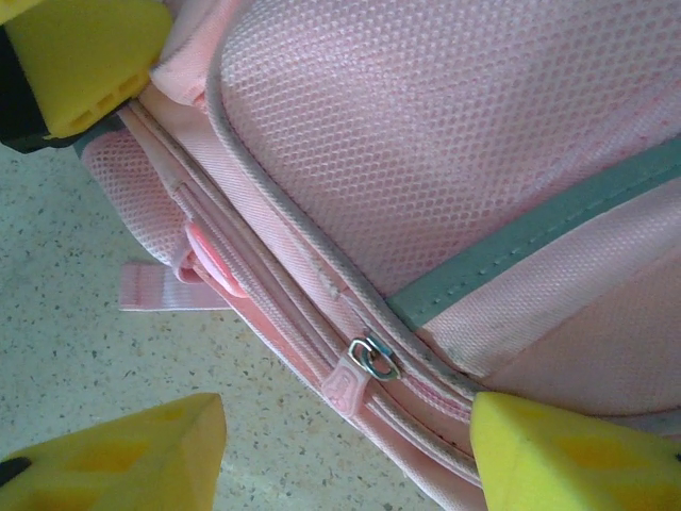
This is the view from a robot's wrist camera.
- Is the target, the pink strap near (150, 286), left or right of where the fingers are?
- The pink strap near (150, 286) lies to the gripper's left.
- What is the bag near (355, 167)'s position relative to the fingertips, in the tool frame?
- The move that takes the tool tip to the bag near (355, 167), in its own frame, is 0.2 centimetres to the right, 5.0 centimetres up and 2.4 centimetres forward.
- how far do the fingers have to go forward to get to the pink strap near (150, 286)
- Only counting the approach direction, the pink strap near (150, 286) is forward of the fingertip plane by 13.0 centimetres.
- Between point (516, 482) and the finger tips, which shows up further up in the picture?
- The finger tips are further up in the picture.
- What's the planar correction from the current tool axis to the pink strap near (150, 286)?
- Aligning the claw with the pink strap near (150, 286) in gripper coordinates takes 10.8 centimetres to the left and 4.2 centimetres down.
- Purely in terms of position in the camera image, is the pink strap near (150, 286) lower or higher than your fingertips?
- The pink strap near (150, 286) is higher in the camera image.
